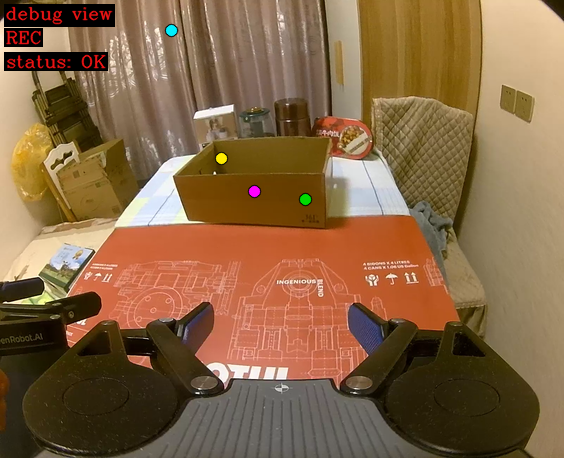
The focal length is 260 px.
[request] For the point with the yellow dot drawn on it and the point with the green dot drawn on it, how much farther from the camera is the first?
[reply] approximately 0.209m
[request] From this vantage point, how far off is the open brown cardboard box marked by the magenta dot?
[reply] approximately 0.519m
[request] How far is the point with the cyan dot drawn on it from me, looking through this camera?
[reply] approximately 1.170m
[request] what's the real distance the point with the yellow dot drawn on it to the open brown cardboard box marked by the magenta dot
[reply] approximately 0.271m
